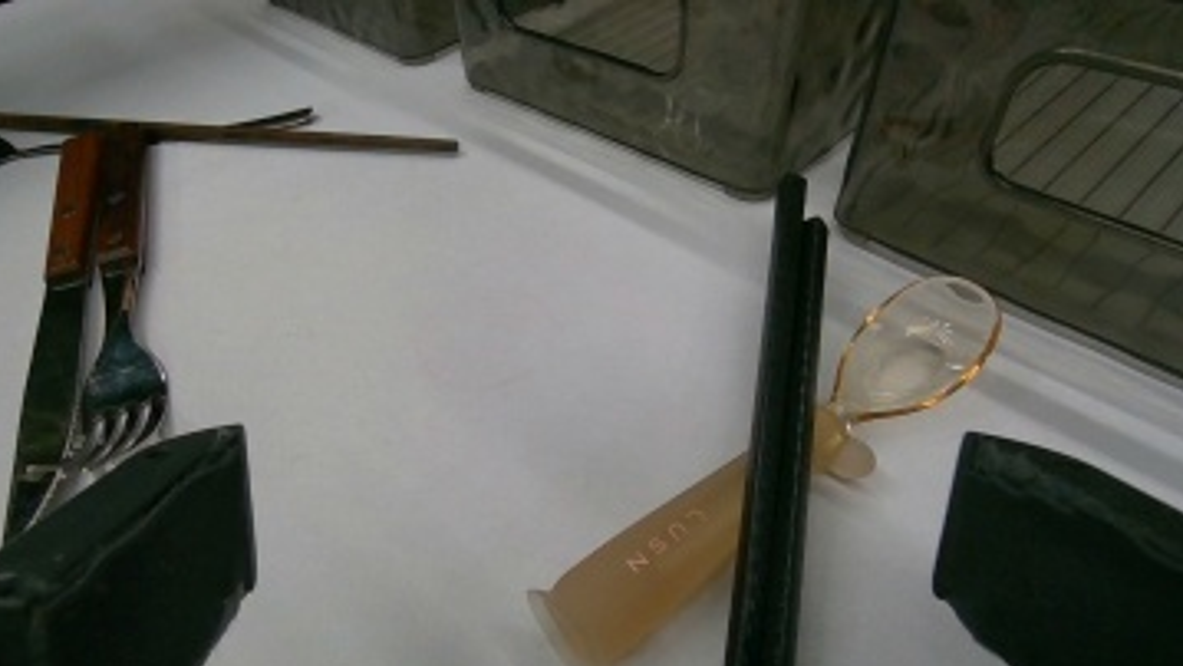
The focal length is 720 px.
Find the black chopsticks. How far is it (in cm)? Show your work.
Location: (776, 496)
Opposite edges: (747, 482), (806, 488)
Apparent size = √((806 − 747)² + (488 − 482)²) = 59 px
Physical size ≈ 1.2 cm
Depth = focal length × physical size ÷ apparent size = 720 × 1.2 ÷ 59 = 14.6 cm
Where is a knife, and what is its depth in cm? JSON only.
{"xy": [51, 347], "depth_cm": 21.1}
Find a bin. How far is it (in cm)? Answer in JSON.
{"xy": [1042, 150], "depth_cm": 18.8}
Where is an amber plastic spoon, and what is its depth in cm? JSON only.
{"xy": [683, 545], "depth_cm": 13.7}
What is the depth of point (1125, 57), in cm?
13.9
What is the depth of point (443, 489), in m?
0.17
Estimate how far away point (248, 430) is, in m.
0.19
